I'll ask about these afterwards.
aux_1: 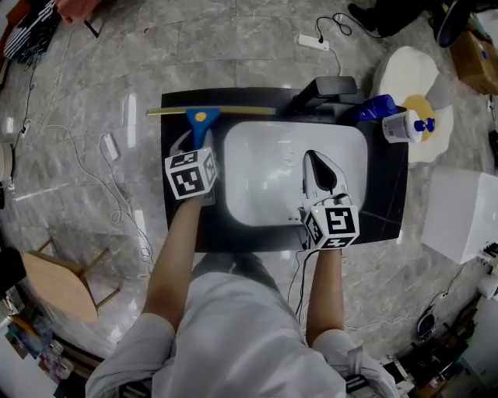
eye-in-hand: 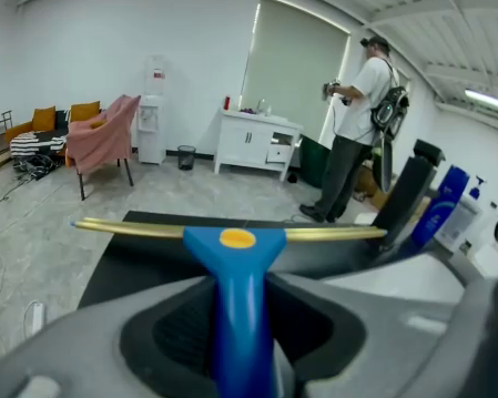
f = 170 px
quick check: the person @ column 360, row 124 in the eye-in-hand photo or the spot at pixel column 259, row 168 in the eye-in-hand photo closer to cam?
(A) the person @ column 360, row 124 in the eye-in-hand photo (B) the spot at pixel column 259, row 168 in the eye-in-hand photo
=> A
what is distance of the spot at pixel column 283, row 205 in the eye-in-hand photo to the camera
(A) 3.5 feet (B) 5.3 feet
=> B
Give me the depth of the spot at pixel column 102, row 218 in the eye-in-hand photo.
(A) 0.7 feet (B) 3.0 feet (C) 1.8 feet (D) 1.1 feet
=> B
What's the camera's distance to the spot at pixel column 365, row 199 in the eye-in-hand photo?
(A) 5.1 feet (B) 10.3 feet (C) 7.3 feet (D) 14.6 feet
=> C
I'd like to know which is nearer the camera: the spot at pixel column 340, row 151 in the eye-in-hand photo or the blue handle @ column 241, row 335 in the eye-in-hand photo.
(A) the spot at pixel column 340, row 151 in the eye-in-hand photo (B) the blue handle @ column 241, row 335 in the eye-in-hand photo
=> B
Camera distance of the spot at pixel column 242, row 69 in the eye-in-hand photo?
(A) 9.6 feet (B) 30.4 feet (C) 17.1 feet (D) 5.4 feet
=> D
